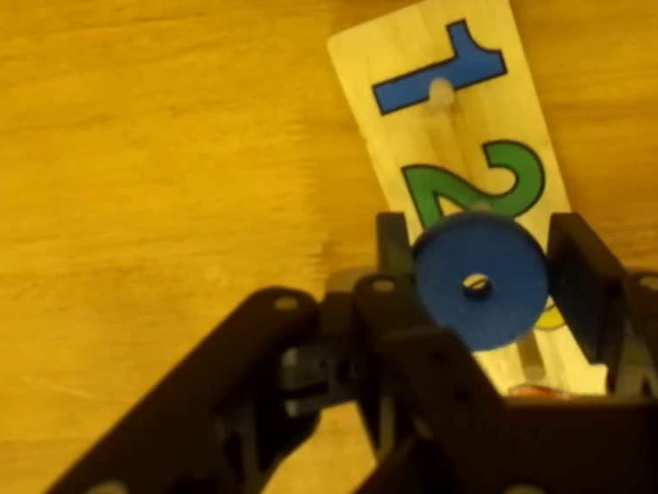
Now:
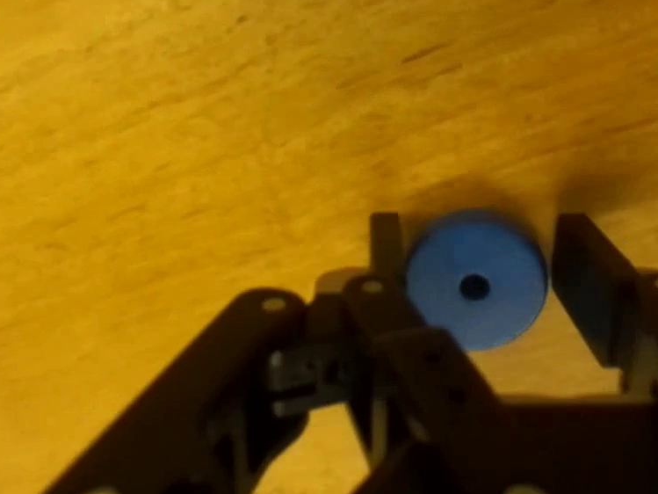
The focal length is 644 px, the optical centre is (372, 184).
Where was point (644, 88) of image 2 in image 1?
out of view
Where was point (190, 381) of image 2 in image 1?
on the gripper
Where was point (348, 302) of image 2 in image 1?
on the gripper
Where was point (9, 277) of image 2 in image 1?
out of view
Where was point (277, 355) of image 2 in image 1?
on the gripper
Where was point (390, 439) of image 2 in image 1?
on the gripper
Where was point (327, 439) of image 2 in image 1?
out of view
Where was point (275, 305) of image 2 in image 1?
on the gripper
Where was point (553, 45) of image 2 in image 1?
out of view
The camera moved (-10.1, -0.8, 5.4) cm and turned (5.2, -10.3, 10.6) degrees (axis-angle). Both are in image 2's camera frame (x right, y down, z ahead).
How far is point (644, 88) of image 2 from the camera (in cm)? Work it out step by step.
Same point in image 1: out of view, so can't triangulate
Estimated depth ~ 15.6 cm
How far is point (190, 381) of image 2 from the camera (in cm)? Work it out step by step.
Same point in image 1: it moves with the camera, so can't triangulate
Estimated depth ~ 9.5 cm
